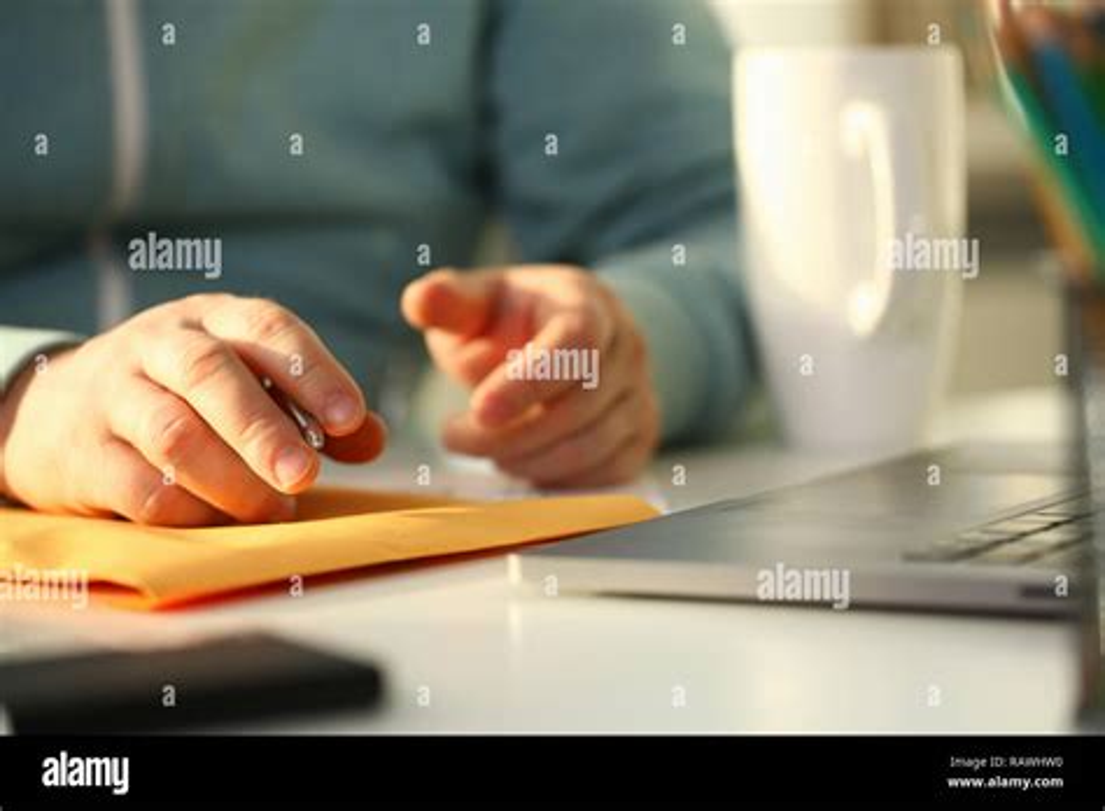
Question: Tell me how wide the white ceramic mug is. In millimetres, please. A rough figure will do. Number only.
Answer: 84

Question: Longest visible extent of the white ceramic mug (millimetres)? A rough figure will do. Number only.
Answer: 152

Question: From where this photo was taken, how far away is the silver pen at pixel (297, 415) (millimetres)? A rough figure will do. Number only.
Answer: 847

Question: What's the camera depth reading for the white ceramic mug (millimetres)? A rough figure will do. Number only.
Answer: 1077

